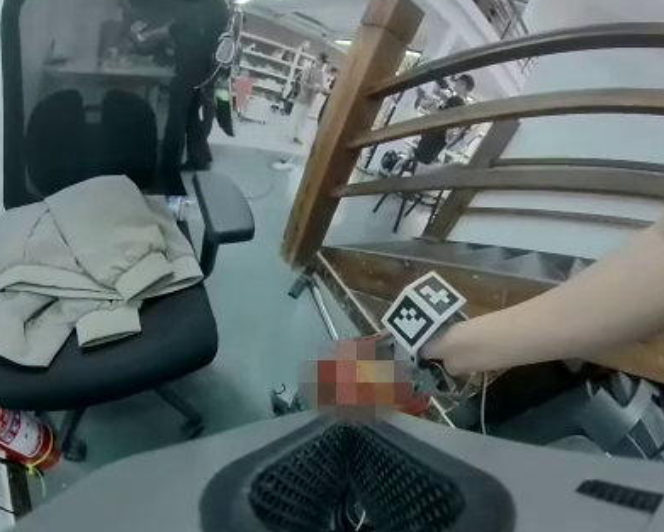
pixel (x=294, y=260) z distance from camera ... 1390 mm
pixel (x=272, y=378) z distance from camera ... 899 mm
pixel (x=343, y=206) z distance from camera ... 2403 mm
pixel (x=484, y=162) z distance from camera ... 1854 mm
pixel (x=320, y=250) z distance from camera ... 1437 mm
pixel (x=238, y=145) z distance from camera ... 2738 mm
